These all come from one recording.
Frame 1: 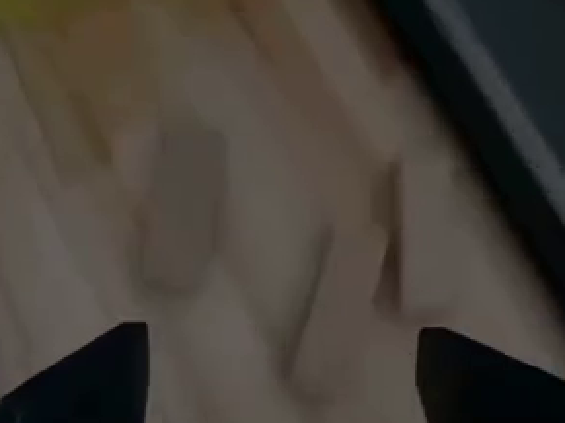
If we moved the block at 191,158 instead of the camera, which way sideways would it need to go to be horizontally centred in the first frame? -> right
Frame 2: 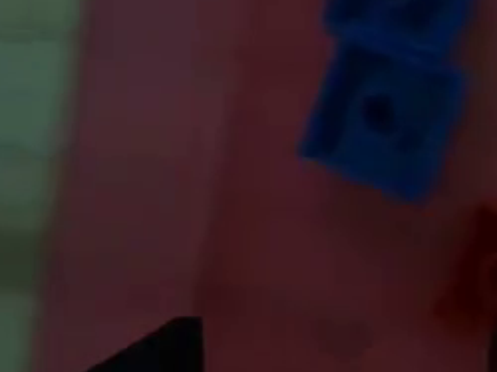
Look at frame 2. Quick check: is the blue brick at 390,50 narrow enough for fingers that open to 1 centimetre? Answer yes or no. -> no
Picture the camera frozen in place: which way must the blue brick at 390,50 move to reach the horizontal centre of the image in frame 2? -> left
